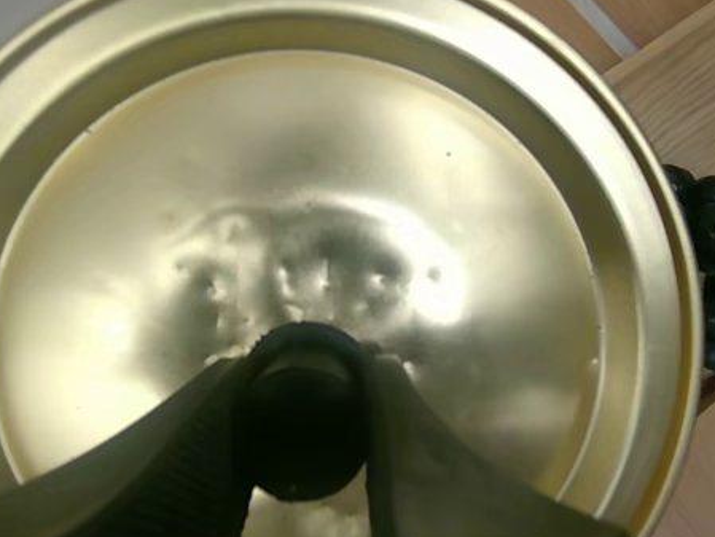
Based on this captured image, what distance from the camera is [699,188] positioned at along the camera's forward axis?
27.5cm

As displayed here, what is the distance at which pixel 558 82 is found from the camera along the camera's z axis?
16.6 cm

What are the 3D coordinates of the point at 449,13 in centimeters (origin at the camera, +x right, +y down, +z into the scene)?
(2.5, -6.9, 16.3)

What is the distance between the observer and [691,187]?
277mm

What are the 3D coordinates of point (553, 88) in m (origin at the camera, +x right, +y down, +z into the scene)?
(0.054, -0.050, 0.166)

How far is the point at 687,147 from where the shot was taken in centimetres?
31.7

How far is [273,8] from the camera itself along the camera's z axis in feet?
0.523

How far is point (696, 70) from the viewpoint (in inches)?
12.88

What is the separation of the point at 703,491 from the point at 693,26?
0.777 ft

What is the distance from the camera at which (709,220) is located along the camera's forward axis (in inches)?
9.90

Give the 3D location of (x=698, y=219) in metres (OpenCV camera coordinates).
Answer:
(0.145, -0.021, 0.256)

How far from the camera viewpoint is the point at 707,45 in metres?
0.331

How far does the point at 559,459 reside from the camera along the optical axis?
0.558 ft
